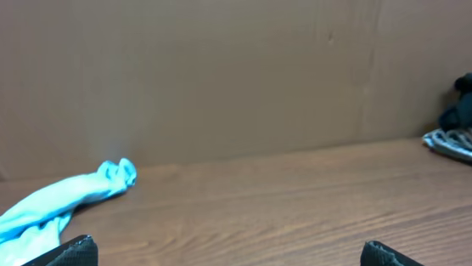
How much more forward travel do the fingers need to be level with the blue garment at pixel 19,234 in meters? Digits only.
0.234
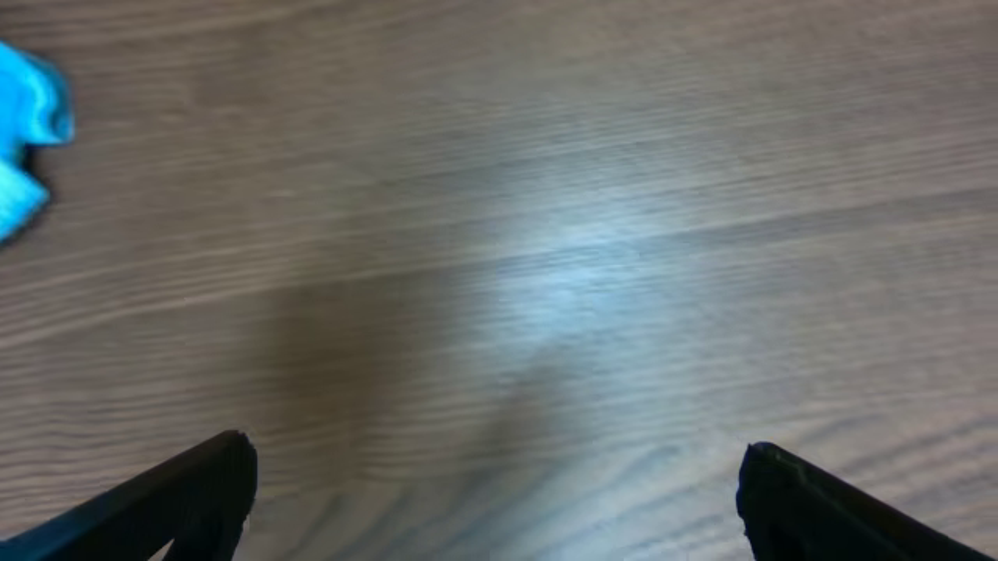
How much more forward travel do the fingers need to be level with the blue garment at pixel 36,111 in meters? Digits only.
0.143
